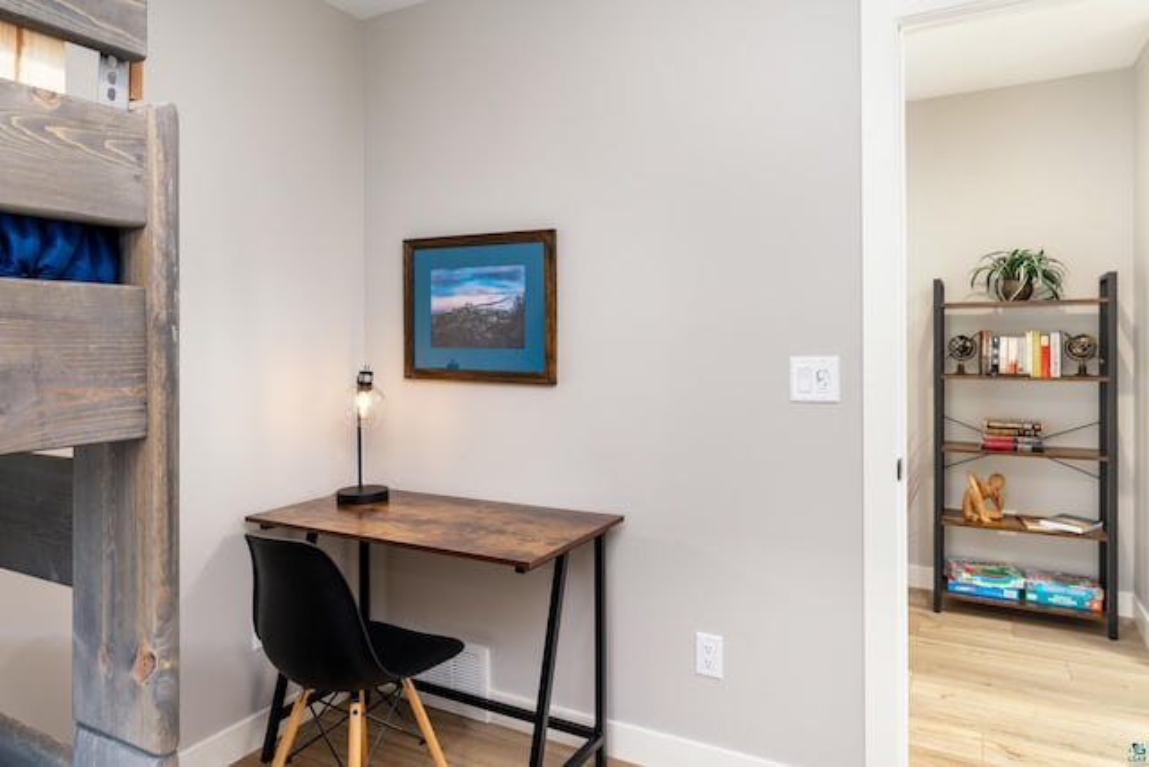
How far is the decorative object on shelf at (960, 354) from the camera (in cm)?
377.0
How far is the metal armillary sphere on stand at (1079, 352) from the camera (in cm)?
351.8
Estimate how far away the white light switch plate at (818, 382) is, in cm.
203.1
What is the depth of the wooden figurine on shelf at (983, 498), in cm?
372.2
